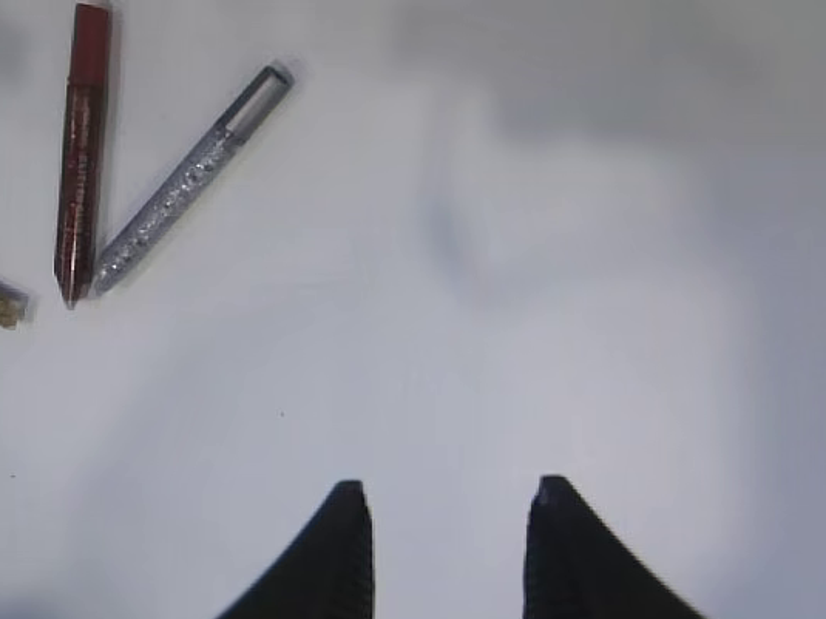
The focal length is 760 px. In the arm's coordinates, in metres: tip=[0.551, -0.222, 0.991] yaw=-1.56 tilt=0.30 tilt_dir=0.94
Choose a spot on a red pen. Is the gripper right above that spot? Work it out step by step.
Red pen: at (93, 22)
Spot straight below the gripper: (552, 289)
Offset right in the picture ≈ -0.197 m
Offset up in the picture ≈ 0.106 m
Picture right, in the arm's axes = (cos(yaw), sin(yaw)) = (cos(-1.56), sin(-1.56)) = (0.011, -1.000)
Picture up, in the arm's axes = (-sin(yaw), cos(yaw)) = (1.000, 0.011)
Move = offset right · picture right + offset up · picture up = -0.197 · (0.011, -1.000) + 0.106 · (1.000, 0.011) = (0.104, 0.198) m
New position = tip + move = (0.551, -0.222) + (0.104, 0.198) = (0.655, -0.024) m
Distance to move = √(0.104² + 0.198²) = 0.224 m
Lined up (within 0.02 m)? 0.224 ≥ 0.02, so no
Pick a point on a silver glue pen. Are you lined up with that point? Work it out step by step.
Silver glue pen: at (212, 153)
Spot straight below the gripper: (552, 289)
Offset right in the picture ≈ -0.141 m
Offset up in the picture ≈ 0.053 m
Picture right, in the arm's axes = (cos(yaw), sin(yaw)) = (cos(-1.56), sin(-1.56)) = (0.011, -1.000)
Picture up, in the arm's axes = (-sin(yaw), cos(yaw)) = (1.000, 0.011)
Move = offset right · picture right + offset up · picture up = -0.141 · (0.011, -1.000) + 0.053 · (1.000, 0.011) = (0.051, 0.142) m
New position = tip + move = (0.551, -0.222) + (0.051, 0.142) = (0.602, -0.080) m
Distance to move = √(0.051² + 0.142²) = 0.151 m
Lined up (within 0.02 m)? 0.151 ≥ 0.02, so no
